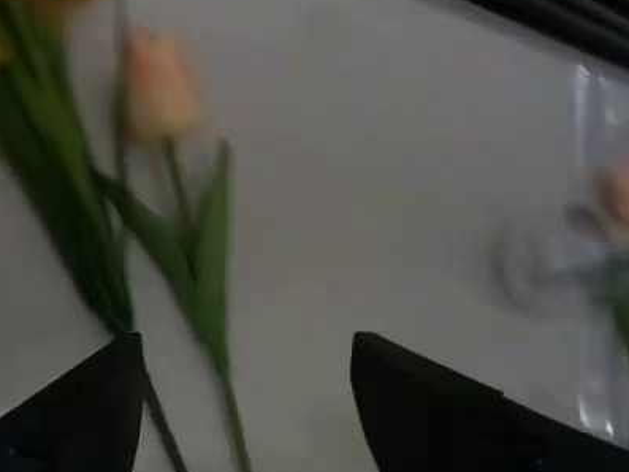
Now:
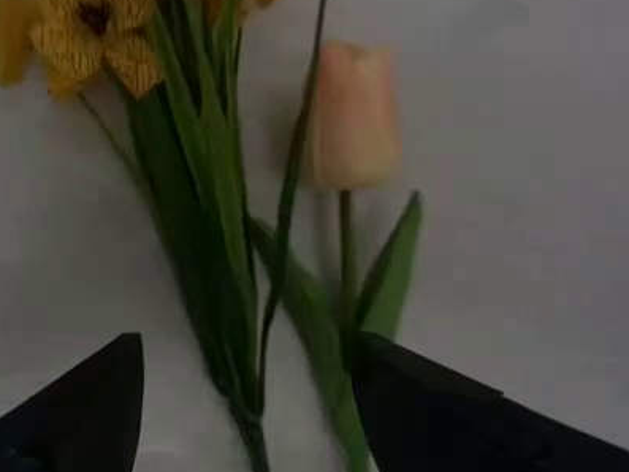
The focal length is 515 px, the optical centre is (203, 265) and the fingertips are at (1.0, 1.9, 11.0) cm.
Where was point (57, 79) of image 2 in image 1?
out of view
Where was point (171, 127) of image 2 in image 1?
[19, 106]
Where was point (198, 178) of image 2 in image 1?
[49, 146]
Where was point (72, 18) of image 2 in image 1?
out of view
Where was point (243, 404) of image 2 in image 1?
[119, 322]
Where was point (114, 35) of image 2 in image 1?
out of view
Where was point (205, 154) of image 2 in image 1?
[51, 127]
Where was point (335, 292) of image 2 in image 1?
[176, 224]
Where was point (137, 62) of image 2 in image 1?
out of view
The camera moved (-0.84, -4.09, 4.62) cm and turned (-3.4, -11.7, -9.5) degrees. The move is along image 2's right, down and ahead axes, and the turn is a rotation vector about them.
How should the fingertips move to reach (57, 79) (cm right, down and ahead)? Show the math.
Match in image 1: out of view, so can't triangulate
Depth by eye ≈ 15.3 cm
Right of the camera = (x - centre x) · depth / focal length = (57 - 203) · 15.3 / 515 = -4.3 cm
Down from the camera = (y - centre y) · depth / focal length = (79 - 265) · 15.3 / 515 = -5.5 cm
From the fingertips = (right, down, depth) - fingertips = (-4.3, -5.5, 15.3) - (1.0, 1.9, 11.0) = (-5.3, -7.4, 4.3) cm
Between the fingers? no
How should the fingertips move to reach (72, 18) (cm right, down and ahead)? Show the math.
Match in image 1: out of view, so can't triangulate
Depth by eye ≈ 14.6 cm
Right of the camera = (x - centre x) · depth / focal length = (72 - 203) · 14.6 / 515 = -3.7 cm
Down from the camera = (y - centre y) · depth / focal length = (18 - 265) · 14.6 / 515 = -7.0 cm
From the fingertips = (right, down, depth) - fingertips = (-3.7, -7.0, 14.6) - (1.0, 1.9, 11.0) = (-4.7, -8.9, 3.6) cm
Between the fingers? no
